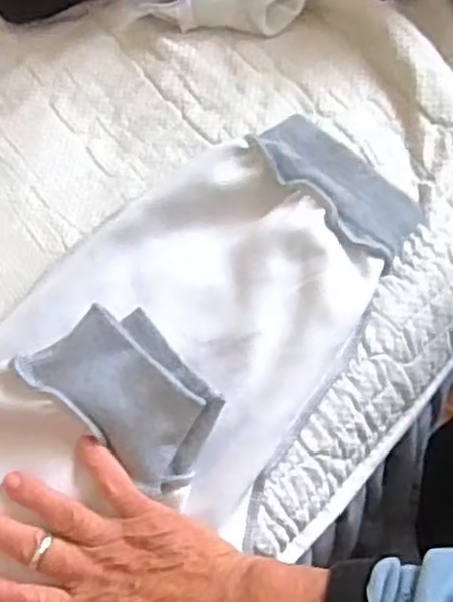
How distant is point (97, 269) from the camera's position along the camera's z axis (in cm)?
49.0

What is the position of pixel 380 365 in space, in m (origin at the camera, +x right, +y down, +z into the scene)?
(0.097, 0.041, 0.482)

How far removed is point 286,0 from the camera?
57.7 centimetres

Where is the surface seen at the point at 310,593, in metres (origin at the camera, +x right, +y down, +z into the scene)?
(0.040, 0.141, 0.360)

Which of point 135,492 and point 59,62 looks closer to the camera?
point 135,492

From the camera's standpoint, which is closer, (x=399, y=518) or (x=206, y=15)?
(x=206, y=15)

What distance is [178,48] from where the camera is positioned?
583 mm

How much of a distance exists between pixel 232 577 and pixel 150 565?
0.046 m

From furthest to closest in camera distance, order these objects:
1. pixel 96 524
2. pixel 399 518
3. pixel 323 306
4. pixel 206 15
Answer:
1. pixel 399 518
2. pixel 206 15
3. pixel 323 306
4. pixel 96 524

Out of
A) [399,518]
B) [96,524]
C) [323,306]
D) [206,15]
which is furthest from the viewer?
[399,518]

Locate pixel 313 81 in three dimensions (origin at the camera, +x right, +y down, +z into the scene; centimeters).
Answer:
(6.4, -15.9, 56.6)

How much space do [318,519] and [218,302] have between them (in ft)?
0.491

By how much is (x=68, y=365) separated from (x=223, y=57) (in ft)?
0.904

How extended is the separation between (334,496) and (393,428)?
62 millimetres

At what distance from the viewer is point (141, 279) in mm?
490

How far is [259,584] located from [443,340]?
0.719 feet

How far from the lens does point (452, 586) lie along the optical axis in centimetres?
33.0

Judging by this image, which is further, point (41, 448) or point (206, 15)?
point (206, 15)

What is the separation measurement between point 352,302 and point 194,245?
0.107 m

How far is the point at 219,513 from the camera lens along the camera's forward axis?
43.3 centimetres

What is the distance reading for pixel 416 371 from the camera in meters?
0.501

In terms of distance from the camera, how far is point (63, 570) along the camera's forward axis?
1.345ft

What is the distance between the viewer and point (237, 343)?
18.18 inches
